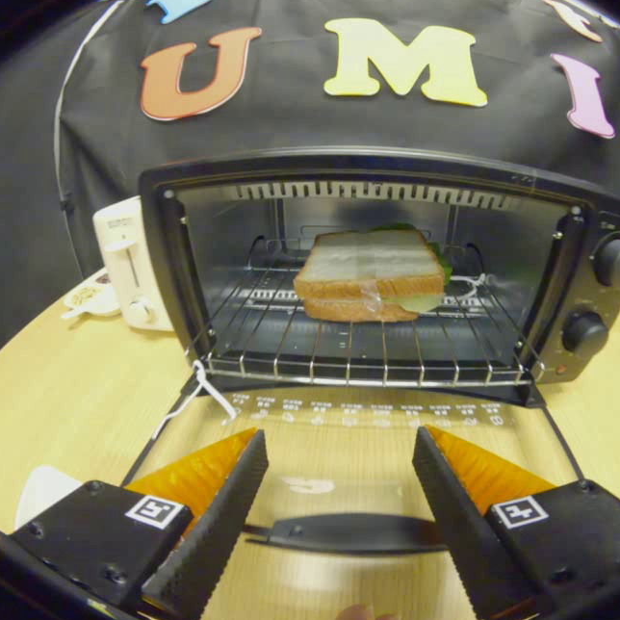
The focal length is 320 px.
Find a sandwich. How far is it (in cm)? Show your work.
Position in the image: (372, 277)
Edges: (297, 275), (445, 275)
Size in the image = 445 - 297 = 148 px
Real size ≈ 9.7 cm
Depth = focal length × real size / size in the image = 320 × 9.7 / 148 = 21.0 cm
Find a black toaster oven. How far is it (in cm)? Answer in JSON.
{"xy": [534, 234], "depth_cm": 17.6}
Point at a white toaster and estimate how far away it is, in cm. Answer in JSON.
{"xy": [119, 219], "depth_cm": 21.9}
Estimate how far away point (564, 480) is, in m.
0.153
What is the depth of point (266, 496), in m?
0.157
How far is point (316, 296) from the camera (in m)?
0.204
